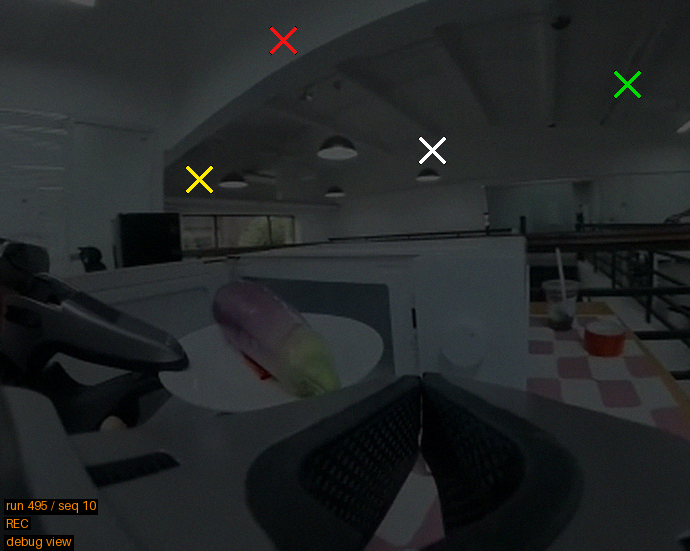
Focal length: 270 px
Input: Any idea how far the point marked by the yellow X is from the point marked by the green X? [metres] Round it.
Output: Straight line: 7.8 m.
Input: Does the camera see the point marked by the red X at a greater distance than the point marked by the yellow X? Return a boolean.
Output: False
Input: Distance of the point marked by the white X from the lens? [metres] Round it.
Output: The point marked by the white X sits about 5.5 m away.
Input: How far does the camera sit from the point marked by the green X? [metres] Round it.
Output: It's roughly 2.0 m from the lens.
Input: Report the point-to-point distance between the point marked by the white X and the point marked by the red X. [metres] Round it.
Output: 4.8 m
